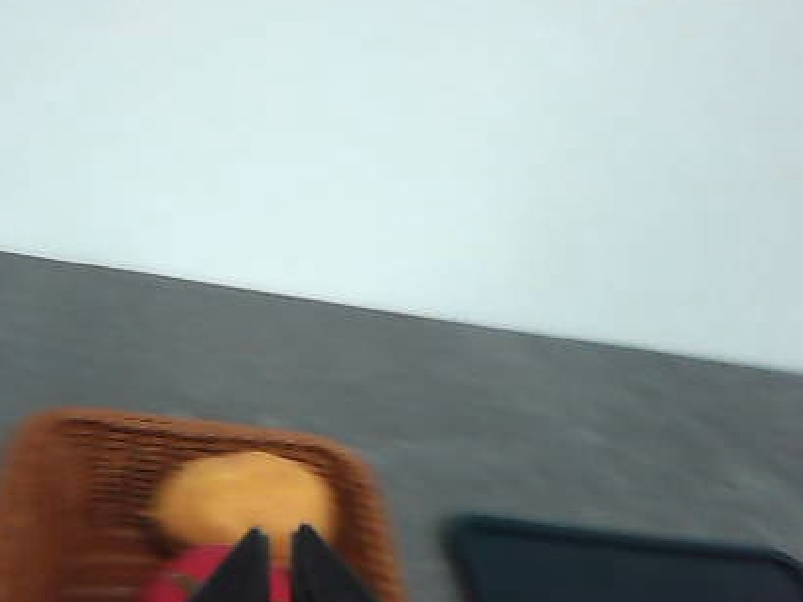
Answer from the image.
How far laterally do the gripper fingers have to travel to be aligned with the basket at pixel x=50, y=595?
left by 113 millimeters
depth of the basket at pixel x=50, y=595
436 millimeters
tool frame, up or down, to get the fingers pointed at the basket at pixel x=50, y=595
down
